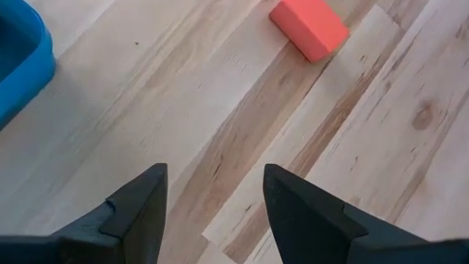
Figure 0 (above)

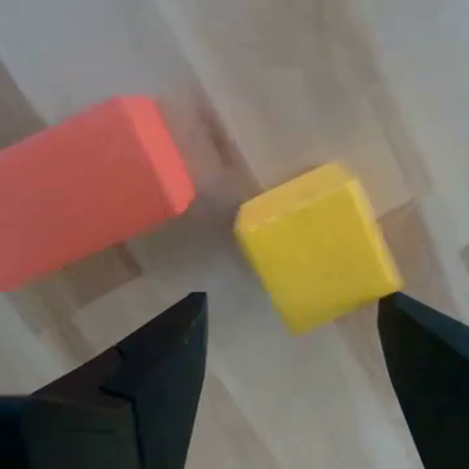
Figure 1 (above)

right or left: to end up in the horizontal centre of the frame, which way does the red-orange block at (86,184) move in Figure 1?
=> Right
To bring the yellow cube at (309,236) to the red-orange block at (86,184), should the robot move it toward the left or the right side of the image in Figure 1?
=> Left
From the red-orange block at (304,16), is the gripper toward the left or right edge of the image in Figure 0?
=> Left
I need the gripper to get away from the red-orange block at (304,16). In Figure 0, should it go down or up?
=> Down
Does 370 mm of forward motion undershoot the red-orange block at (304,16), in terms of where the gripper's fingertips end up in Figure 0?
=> No
